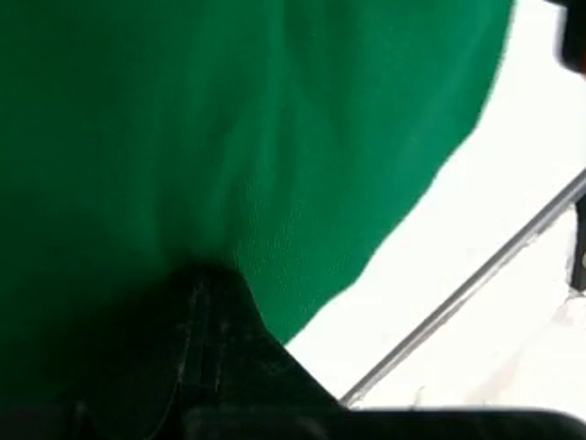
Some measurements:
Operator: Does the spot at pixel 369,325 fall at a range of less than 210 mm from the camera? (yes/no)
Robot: no
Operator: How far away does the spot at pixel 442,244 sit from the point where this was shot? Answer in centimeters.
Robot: It's roughly 27.5 cm from the lens.
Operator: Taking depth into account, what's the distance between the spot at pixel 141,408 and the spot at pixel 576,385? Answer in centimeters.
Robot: Close to 52.5 cm.
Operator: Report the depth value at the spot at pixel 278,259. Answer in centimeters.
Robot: Roughly 15.0 cm from the viewpoint.
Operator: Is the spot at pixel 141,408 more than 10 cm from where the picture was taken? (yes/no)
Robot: no
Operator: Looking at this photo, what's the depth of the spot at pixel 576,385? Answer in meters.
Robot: Maybe 0.537 m.
